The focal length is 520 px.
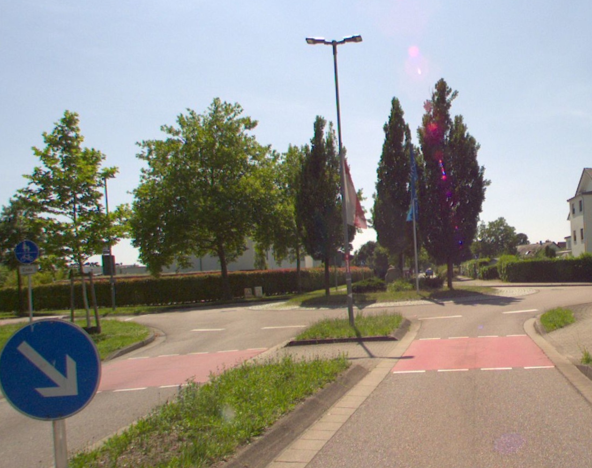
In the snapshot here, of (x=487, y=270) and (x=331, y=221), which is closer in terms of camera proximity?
(x=331, y=221)

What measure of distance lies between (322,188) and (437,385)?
2273cm

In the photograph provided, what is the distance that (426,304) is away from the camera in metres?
22.0

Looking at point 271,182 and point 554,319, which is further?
point 271,182

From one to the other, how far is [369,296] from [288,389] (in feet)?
67.2

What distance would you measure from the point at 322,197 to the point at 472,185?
26.4 ft

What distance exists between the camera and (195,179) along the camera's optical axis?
42680mm

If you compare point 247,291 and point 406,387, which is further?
point 247,291

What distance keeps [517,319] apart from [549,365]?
777 cm

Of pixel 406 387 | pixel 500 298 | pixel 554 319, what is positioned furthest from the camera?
pixel 500 298

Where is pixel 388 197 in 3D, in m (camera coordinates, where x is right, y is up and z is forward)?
(6.04, 2.40, 34.25)

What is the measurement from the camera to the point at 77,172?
20.2 metres

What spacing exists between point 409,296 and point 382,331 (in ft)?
41.5

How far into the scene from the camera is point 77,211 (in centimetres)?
1989

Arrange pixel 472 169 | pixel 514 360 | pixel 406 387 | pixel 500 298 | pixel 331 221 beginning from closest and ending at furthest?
1. pixel 406 387
2. pixel 514 360
3. pixel 500 298
4. pixel 472 169
5. pixel 331 221

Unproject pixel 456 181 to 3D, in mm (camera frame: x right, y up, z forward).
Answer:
(8306, 2824, 26608)

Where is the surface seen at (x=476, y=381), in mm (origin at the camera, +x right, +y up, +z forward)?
(2444, -2031, 6784)

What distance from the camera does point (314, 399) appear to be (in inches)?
242

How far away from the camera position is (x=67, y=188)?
66.6ft

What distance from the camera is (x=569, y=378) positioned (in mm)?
6398

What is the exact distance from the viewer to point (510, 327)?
1311 centimetres

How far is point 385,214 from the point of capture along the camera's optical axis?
113ft

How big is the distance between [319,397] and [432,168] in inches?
905
